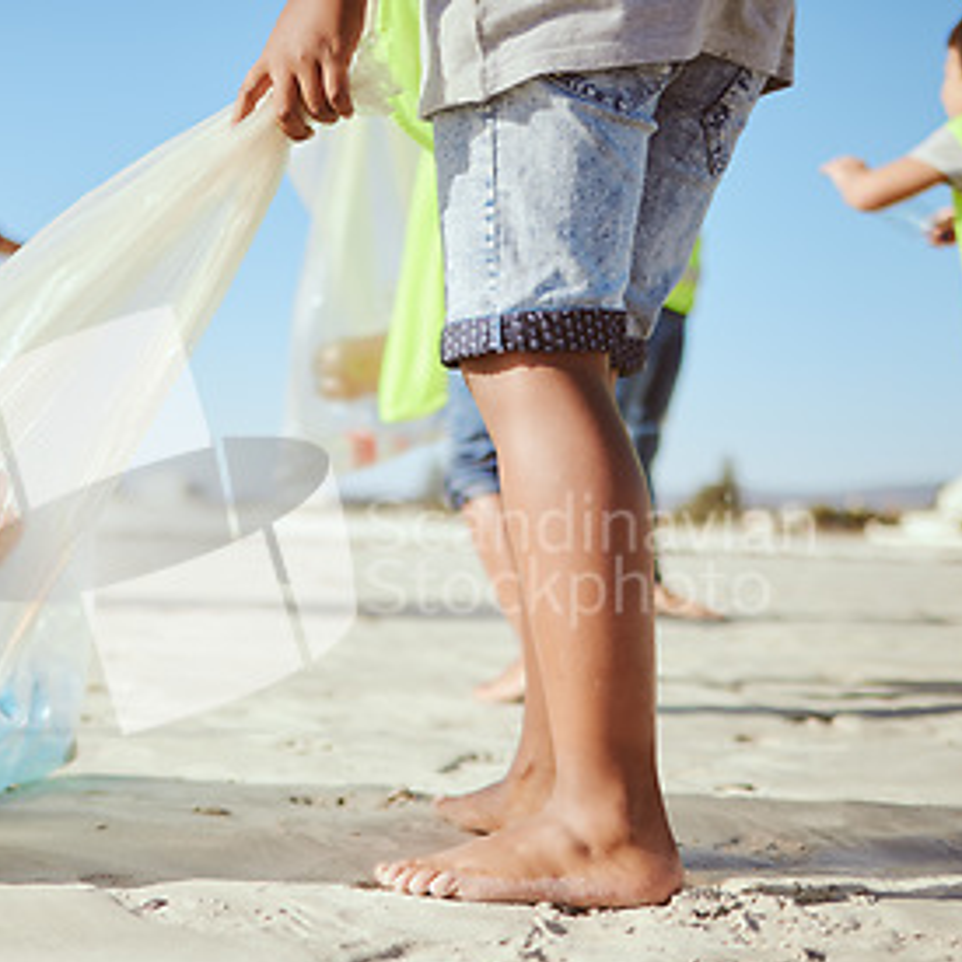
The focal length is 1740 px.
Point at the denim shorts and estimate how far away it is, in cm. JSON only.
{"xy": [578, 204], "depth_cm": 113.2}
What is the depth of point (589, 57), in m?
1.118
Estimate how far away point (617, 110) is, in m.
1.138
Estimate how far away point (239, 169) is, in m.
1.288
